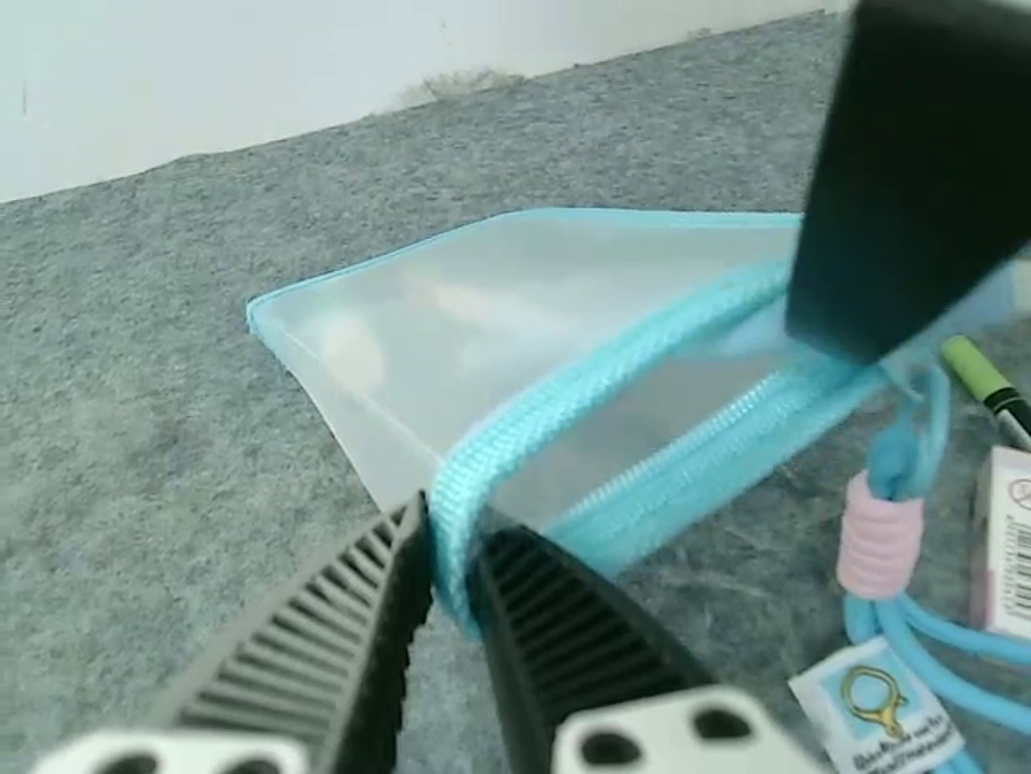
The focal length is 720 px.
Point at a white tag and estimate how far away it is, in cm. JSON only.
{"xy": [878, 718], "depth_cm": 16.8}
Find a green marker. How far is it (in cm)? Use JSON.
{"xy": [972, 366], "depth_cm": 22.4}
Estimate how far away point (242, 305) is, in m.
0.302
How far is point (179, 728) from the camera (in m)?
0.075
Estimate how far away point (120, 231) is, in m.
0.353
